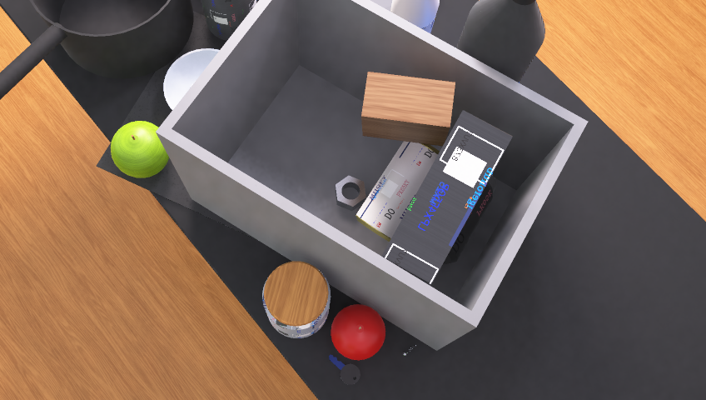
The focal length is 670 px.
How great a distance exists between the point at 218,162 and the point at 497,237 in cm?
35.0

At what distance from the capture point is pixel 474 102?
2.629ft

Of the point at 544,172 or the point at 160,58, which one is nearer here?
the point at 544,172

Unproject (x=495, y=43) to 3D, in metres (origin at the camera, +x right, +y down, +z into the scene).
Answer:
(0.154, -0.168, 0.725)

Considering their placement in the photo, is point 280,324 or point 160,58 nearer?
point 280,324

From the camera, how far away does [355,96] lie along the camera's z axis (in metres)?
0.961

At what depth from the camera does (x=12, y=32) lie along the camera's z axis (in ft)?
6.501

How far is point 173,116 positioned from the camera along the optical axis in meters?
0.704

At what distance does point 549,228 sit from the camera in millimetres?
924

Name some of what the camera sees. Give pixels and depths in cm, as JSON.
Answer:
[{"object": "jar", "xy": [296, 299], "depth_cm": 76.6}, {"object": "block", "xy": [407, 108], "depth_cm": 72.3}, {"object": "key", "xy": [346, 371], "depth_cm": 84.7}, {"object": "box", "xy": [446, 197], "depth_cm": 68.2}]

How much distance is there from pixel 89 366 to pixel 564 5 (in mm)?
1735

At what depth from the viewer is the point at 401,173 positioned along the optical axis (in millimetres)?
792

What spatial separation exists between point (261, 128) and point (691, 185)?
1.499 meters

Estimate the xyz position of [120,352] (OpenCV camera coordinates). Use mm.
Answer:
(-591, 388, 1714)

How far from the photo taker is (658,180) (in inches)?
37.66

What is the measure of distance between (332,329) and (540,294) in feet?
0.935

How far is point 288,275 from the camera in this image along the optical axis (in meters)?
0.774

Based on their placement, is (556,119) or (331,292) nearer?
(556,119)
